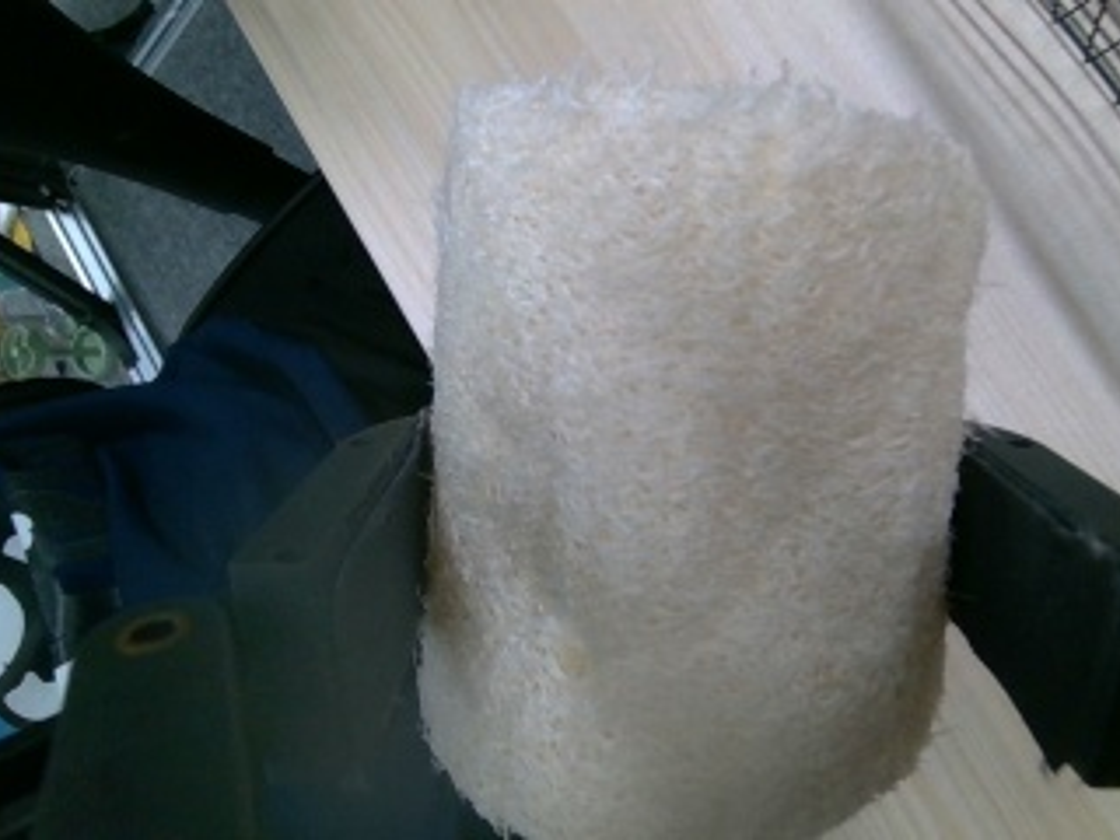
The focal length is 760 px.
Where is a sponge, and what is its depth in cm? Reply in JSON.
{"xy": [694, 456], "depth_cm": 7.0}
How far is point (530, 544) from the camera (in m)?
0.077
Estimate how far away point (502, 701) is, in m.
0.081
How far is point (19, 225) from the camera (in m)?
1.364
